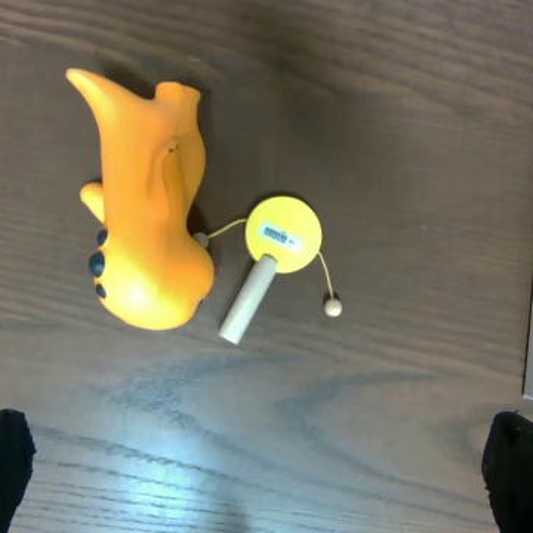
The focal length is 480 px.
Question: Along the gripper's axis, how far is the orange toy animal seen at (150, 264) ahead of the jaws, in millimetres? Just the number.
Answer: 156

Question: Need the left-right offset of the orange toy animal seen at (150, 264) wrt the fingertips. Measure in millimetres. Just the number. Positive means right.
Answer: -52

